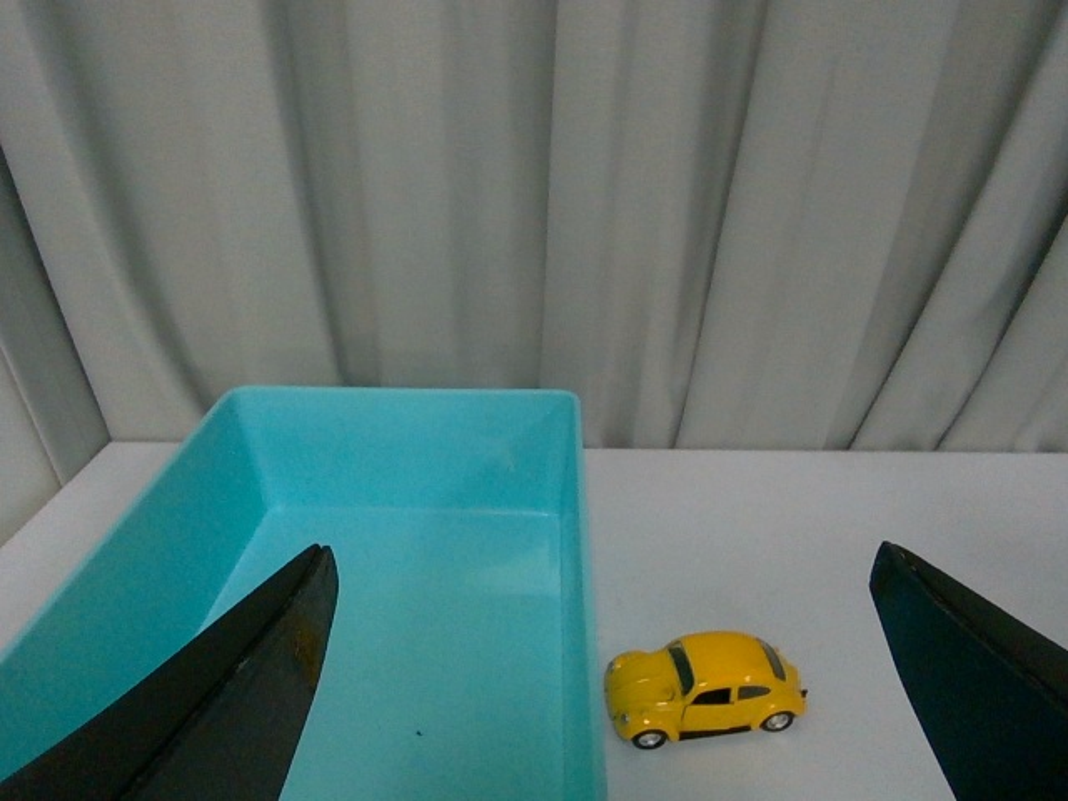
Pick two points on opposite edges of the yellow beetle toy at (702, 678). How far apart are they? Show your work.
Physical size ~ 5.0 cm
Edge pixels: (696, 633), (711, 733)
Apparent size = sqrt((711 - 696)**2 + (733 - 633)**2) = 101 px
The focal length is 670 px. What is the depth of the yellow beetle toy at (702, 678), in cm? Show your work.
Distance = focal length * physical size / apparent size = 670 * 5.0 / 101 = 33.2 cm
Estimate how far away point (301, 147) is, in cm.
43.0
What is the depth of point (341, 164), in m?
0.442
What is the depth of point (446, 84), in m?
0.404
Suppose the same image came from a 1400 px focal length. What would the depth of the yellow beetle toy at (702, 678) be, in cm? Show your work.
Distance = focal length * physical size / apparent size = 1400 * 5.0 / 101 = 69.3 cm
